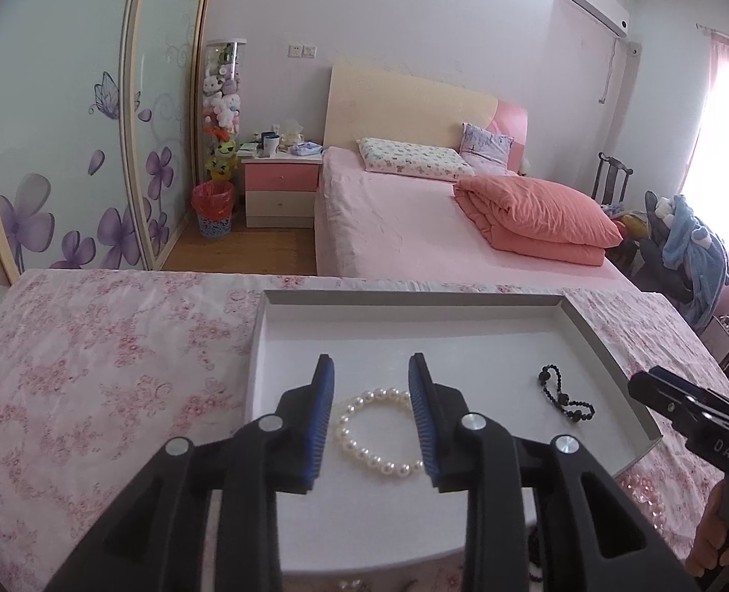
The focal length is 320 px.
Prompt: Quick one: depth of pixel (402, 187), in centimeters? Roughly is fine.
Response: Looks like 148 cm.

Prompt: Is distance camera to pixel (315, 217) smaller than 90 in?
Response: Yep

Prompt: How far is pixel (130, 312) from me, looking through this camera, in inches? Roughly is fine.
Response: Roughly 10 in from the viewpoint.

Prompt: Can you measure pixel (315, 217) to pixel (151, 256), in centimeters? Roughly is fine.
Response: Roughly 91 cm in a straight line.

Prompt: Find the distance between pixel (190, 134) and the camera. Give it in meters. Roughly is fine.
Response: I'd say 1.60 m.

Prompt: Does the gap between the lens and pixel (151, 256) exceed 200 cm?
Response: Nope

